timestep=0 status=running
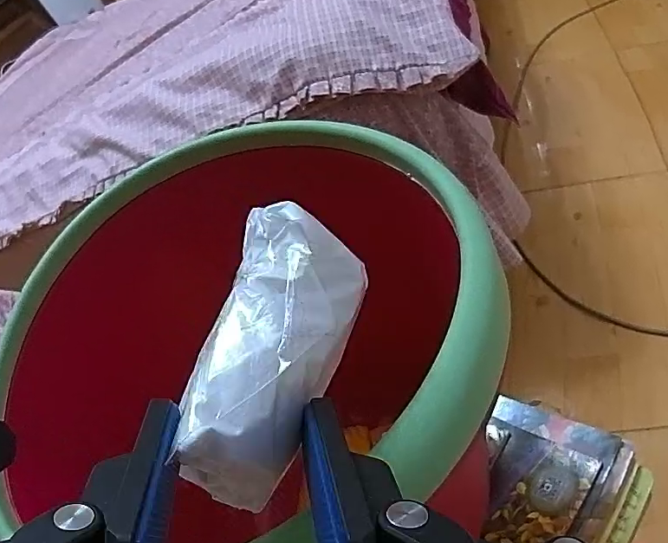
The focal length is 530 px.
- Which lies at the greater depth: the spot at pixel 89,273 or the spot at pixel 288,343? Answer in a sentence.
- It's the spot at pixel 89,273.
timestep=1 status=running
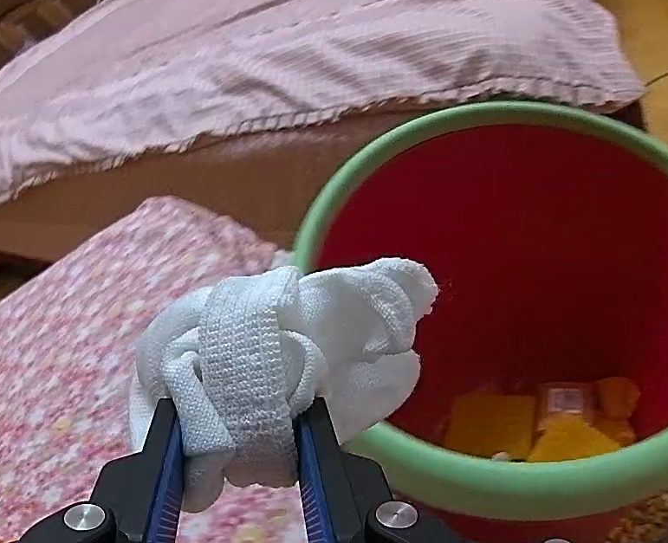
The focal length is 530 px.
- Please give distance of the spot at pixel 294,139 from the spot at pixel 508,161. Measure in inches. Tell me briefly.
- Close to 18.1 inches.
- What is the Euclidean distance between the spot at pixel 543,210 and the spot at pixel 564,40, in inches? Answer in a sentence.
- It comes to 14.4 inches.
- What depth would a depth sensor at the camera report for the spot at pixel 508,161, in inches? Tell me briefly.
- Estimated at 12.9 inches.
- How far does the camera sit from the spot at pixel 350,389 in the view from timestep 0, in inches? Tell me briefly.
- Approximately 14.9 inches.
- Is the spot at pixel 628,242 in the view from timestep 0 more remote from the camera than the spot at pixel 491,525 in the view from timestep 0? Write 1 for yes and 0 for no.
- 1
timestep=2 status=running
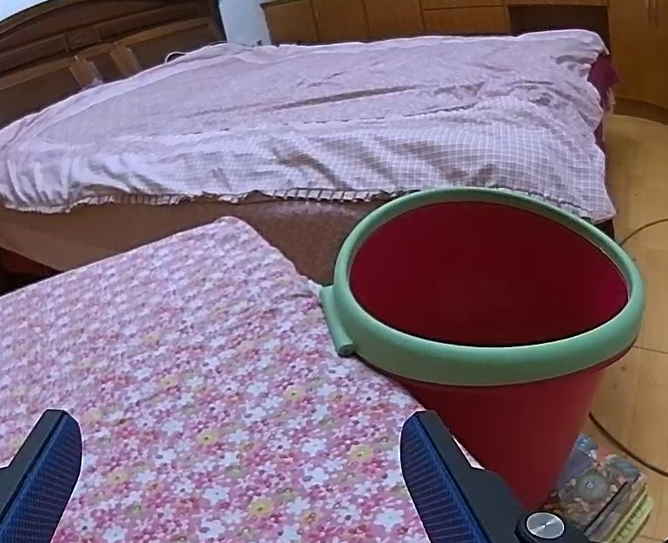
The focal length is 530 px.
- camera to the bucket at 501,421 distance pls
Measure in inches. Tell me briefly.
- Estimated at 13.3 inches.
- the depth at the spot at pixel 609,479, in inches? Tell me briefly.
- Estimated at 18.9 inches.
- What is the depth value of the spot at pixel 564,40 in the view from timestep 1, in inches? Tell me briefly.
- 22.5 inches, roughly.
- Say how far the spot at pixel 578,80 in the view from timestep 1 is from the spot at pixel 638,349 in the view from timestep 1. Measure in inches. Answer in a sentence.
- They're about 13.9 inches apart.
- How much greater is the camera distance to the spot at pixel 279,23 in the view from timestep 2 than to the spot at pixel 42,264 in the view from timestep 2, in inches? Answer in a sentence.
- That's about 74.0 inches.
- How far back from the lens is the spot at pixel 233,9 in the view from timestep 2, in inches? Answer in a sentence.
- I'd estimate 126.8 inches.
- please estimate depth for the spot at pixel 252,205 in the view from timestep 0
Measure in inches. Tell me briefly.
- Close to 11.8 inches.
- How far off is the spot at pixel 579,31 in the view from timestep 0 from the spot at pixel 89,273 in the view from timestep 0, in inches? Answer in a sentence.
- That's roughly 59.0 inches.
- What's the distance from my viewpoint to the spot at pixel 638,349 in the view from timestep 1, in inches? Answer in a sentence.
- The camera is 13.6 inches from the spot at pixel 638,349 in the view from timestep 1.
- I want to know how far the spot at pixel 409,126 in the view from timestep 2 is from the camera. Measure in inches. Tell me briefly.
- Looks like 38.8 inches.
